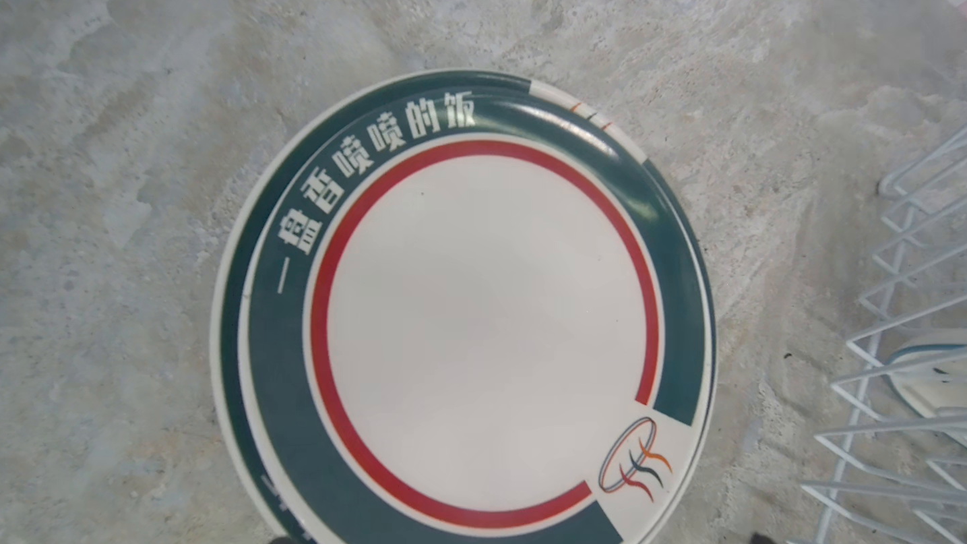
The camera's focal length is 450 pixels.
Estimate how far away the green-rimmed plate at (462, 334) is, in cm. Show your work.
Physical span ≈ 19.1 cm
Edge pixels: (212, 324), (714, 368)
Span in pixels = √((714 - 212)² + (368 - 324)²) = 504 px
Distance from the camera = focal length · physical span / span in pixels = 450 · 19.1 / 504 = 17.1 cm
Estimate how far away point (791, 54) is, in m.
0.285
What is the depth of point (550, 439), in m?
0.189
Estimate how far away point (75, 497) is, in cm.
14.7
